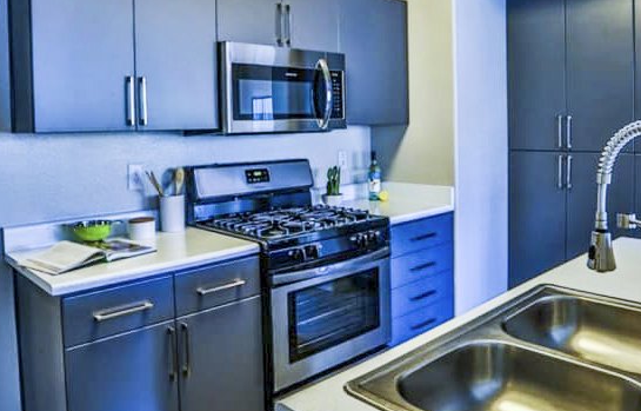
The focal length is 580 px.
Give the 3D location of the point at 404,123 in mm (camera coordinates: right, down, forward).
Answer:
(507, -500, 3520)

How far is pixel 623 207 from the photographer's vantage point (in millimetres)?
3222

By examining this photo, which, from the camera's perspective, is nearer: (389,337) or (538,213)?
(389,337)

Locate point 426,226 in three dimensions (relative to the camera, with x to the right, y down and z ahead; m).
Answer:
(0.58, 0.12, 3.17)

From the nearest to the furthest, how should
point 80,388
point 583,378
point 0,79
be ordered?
1. point 583,378
2. point 80,388
3. point 0,79

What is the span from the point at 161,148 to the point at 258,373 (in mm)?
1122

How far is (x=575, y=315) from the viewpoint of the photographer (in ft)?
5.29

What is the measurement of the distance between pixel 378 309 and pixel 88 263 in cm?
141

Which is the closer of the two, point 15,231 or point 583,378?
point 583,378

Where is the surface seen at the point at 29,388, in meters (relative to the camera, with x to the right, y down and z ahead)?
(-1.12, 0.70, 2.25)

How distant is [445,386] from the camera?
1235mm

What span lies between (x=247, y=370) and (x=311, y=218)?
80cm

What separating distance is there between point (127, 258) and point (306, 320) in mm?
812

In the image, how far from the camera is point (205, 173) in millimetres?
2806

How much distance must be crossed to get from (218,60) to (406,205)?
1390mm

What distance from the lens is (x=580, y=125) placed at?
3.38 m

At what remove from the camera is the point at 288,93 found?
2845mm

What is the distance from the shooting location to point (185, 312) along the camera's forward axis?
210cm

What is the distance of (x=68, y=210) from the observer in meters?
2.43

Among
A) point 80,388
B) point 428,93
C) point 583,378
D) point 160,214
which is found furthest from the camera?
point 428,93

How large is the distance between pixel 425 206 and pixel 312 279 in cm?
106

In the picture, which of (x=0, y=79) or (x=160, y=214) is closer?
(x=0, y=79)

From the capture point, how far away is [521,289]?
1.69 m
